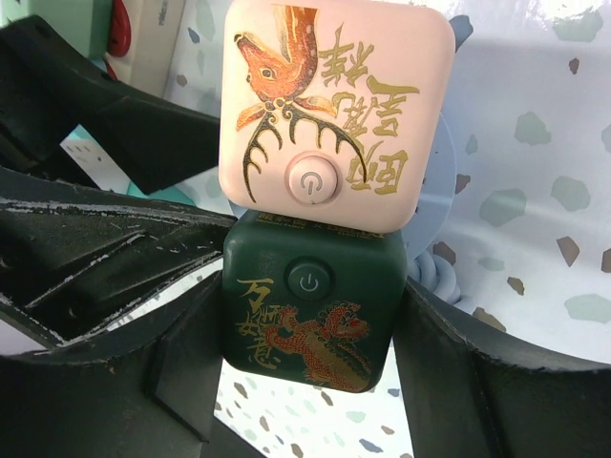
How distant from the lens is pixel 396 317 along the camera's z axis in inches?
4.56

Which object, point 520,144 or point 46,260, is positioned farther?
point 520,144

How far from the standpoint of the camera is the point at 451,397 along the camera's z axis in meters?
0.08

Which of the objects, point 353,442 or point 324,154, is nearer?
point 324,154

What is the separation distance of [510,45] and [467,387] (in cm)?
13.3

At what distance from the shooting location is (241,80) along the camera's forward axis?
0.09 m

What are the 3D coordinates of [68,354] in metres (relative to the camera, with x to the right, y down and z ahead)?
(-0.046, 0.023, 0.070)

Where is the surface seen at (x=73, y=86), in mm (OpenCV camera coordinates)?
(-115, -72, 179)

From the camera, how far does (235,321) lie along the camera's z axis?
4.75 inches

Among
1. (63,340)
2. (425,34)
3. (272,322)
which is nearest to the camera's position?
(425,34)

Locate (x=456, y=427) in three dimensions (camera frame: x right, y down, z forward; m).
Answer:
(0.030, 0.041, 0.078)

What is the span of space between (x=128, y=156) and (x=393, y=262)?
0.16 m

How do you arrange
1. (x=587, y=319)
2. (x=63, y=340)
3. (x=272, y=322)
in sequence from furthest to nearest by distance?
(x=587, y=319), (x=63, y=340), (x=272, y=322)

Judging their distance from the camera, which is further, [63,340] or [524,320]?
[524,320]

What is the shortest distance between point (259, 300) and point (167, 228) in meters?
0.04

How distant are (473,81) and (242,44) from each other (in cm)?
10.8

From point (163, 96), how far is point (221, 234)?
0.18 m

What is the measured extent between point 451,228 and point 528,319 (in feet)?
0.19

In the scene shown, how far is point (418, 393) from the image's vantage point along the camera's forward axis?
0.10 m

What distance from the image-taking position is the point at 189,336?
97 millimetres

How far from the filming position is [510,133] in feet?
0.51

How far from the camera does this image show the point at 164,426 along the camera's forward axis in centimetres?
8.6

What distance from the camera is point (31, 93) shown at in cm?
17.2
